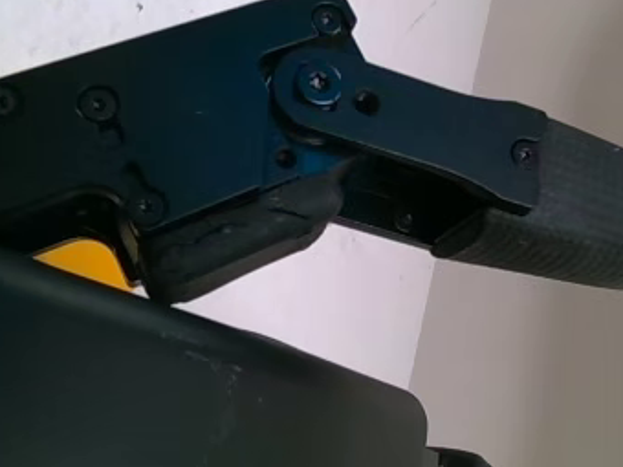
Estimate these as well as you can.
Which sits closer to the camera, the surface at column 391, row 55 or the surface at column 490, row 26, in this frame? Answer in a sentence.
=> Of the surface at column 391, row 55 and the surface at column 490, row 26, the one in front from the camera's view is the surface at column 391, row 55.
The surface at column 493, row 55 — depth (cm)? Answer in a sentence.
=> The z-distance from the camera to the surface at column 493, row 55 is 79.0 centimeters.
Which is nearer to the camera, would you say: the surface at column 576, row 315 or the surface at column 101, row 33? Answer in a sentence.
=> When the surface at column 576, row 315 and the surface at column 101, row 33 are compared by distance to the camera, the closer is the surface at column 101, row 33.
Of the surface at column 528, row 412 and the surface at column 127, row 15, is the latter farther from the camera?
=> No
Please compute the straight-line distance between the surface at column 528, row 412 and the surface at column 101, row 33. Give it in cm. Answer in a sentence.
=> The distance separating the surface at column 528, row 412 and the surface at column 101, row 33 is roughly 53.4 centimeters.
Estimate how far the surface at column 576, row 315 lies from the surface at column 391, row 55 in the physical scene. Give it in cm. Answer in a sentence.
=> As the crow flies, the surface at column 391, row 55 to the surface at column 576, row 315 is 30.8 centimeters.
